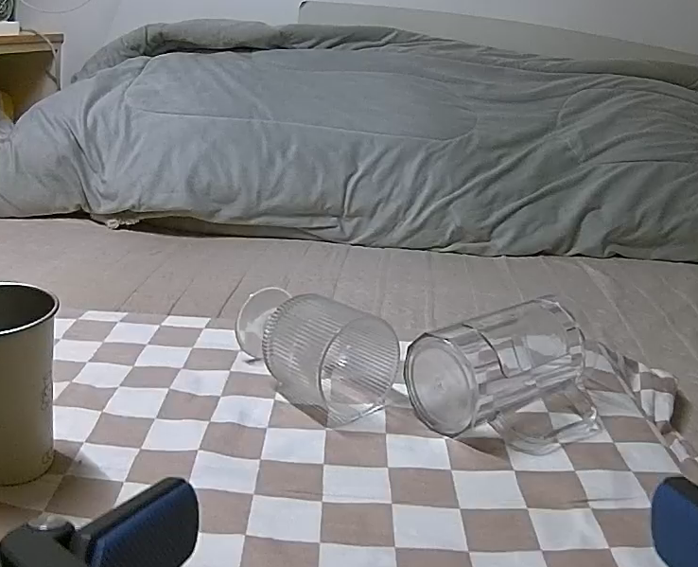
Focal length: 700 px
(1) need distance the spot at (88, 103) to the spot at (236, 126)
A) 29 centimetres B) 18 centimetres
Solution: A
(2) need distance the spot at (692, 407) to the spot at (354, 135)
A) 143 centimetres B) 74 centimetres C) 38 centimetres D) 20 centimetres
Solution: B
(3) need distance the spot at (671, 435) to the spot at (292, 508)
A) 27 centimetres B) 17 centimetres C) 41 centimetres
Solution: C
(4) Now determine: the spot at (236, 126) or the spot at (514, 512), which is farther from the camera?
A) the spot at (514, 512) B) the spot at (236, 126)
Solution: B
(5) What's the camera's distance to the spot at (671, 435)?
A) 61 centimetres B) 29 centimetres C) 42 centimetres D) 88 centimetres
Solution: A
(6) From this vantage point, how far off is the spot at (88, 103)?
A) 119 centimetres B) 68 centimetres C) 210 centimetres D) 370 centimetres
Solution: A
(7) What distance separates the spot at (292, 508) from the camera?
A) 25 centimetres B) 16 centimetres C) 11 centimetres D) 39 centimetres
Solution: D
(8) Between the spot at (692, 407) and the spot at (354, 135), what's closest to the camera?
A) the spot at (354, 135) B) the spot at (692, 407)
Solution: B
